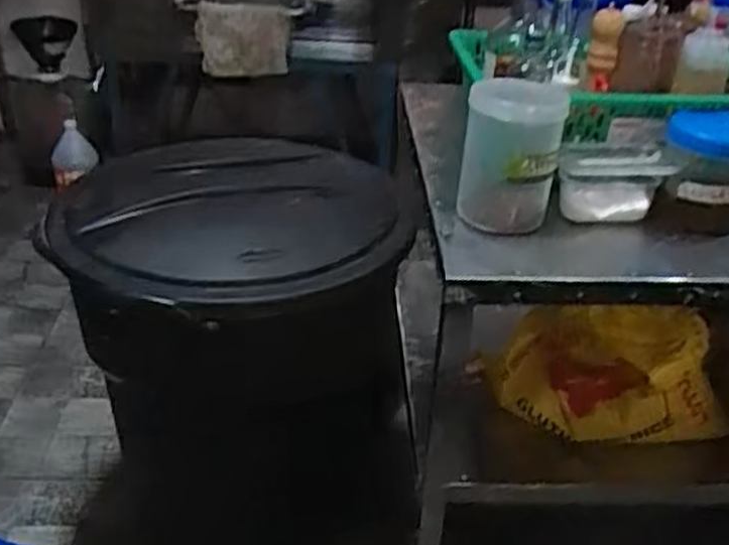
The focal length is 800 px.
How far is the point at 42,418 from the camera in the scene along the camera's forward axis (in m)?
1.96

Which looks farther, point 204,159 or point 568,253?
point 204,159

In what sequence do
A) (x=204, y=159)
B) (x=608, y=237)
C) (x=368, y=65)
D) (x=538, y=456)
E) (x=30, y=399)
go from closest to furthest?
(x=608, y=237) < (x=204, y=159) < (x=538, y=456) < (x=30, y=399) < (x=368, y=65)

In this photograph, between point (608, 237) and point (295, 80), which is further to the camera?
point (295, 80)

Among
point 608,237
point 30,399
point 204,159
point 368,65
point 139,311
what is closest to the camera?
point 139,311

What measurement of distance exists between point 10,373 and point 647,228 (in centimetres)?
169.9

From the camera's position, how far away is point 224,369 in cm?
121.9

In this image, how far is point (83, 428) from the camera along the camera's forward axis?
1.87 m

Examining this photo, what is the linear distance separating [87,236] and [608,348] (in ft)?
2.71

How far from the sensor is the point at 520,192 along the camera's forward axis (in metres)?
1.10

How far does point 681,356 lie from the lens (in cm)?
118.2

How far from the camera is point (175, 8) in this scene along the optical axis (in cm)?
268.2

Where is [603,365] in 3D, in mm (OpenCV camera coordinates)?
(395, 153, 1327)

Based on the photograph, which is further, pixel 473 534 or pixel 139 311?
pixel 473 534

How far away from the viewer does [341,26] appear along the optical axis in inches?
96.01

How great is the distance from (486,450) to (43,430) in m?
1.08

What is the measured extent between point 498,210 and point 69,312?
147.0cm

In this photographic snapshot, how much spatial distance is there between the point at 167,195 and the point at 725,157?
786 millimetres

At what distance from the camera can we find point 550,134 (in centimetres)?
104.7

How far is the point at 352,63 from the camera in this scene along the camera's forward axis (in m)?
2.71

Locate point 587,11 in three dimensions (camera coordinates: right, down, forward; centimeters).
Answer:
(35.5, -41.6, 127.6)

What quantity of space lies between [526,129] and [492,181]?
0.284ft

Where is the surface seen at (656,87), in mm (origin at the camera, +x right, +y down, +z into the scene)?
(444, -282, 1218)
